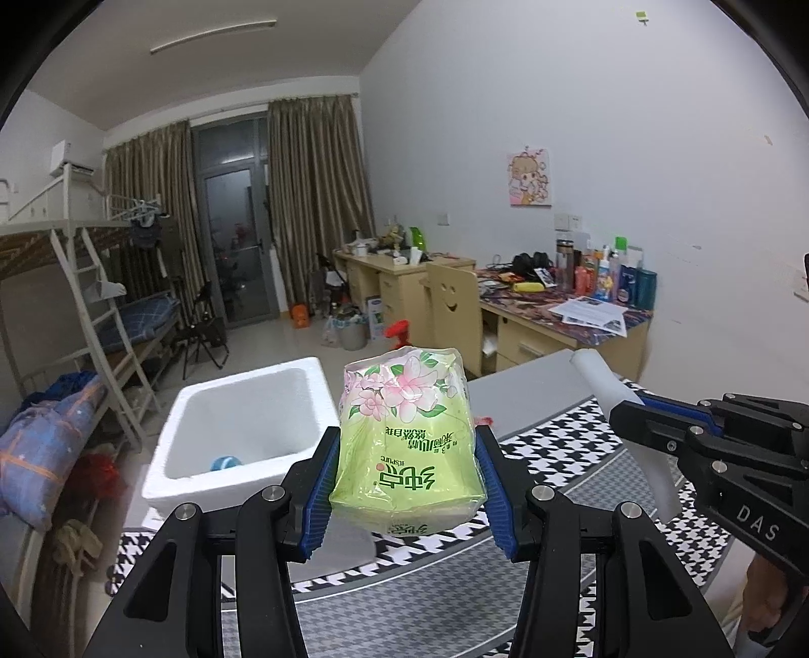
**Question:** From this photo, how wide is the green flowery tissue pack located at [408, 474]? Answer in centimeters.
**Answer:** 5cm.

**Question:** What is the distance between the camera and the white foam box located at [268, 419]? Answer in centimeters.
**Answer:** 33cm.

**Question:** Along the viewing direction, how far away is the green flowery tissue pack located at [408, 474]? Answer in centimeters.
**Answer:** 10cm.

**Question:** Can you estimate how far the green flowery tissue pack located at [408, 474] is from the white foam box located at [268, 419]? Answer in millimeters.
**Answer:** 288mm.

